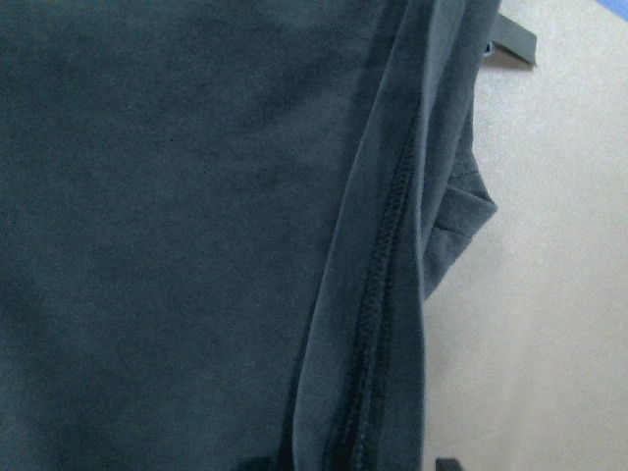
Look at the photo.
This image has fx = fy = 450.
How far does the camera sit from the stitched hem at (379,295) in millimetres?

159 mm

What is the depth value of point (478,54) in millimetres?

176 mm

Need to know the nearer one: point (99,226) or point (540,420).

point (99,226)

How far is point (35,46) from me, looking through this camera in millimetres?

156 mm

